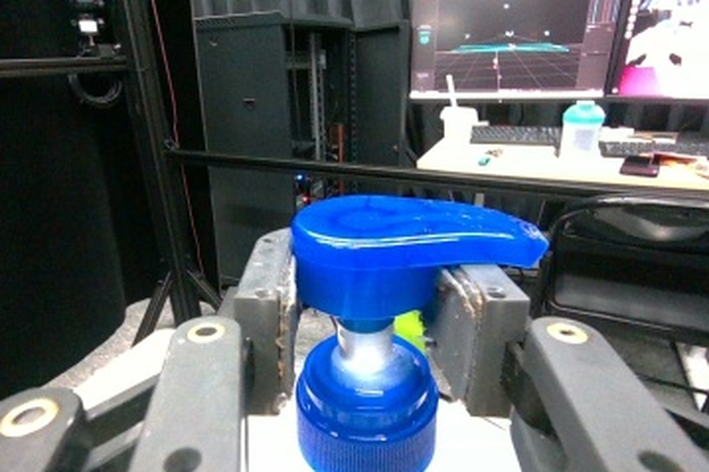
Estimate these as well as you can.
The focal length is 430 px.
Which way, left or right in the image, would the bottle at (583, 117) be shoved if the blue pump were pushed straight into it?
=> right
A rangefinder aimed at the bottle at (583, 117) accidentally measured the blue pump instead. Is the resulting reading for the bottle at (583, 117) too high or too low?
=> too low
If the blue pump were shoved straight away from the bottle at (583, 117), which way would it slide in the camera's view, left or right?
=> left
Scanning upward from the bottom edge of the image, which of the bottle at (583, 117) or the blue pump do you hit first?
=> the blue pump
If someone denied that the bottle at (583, 117) is farther from the camera than the blue pump, would they be right or wrong?
=> wrong
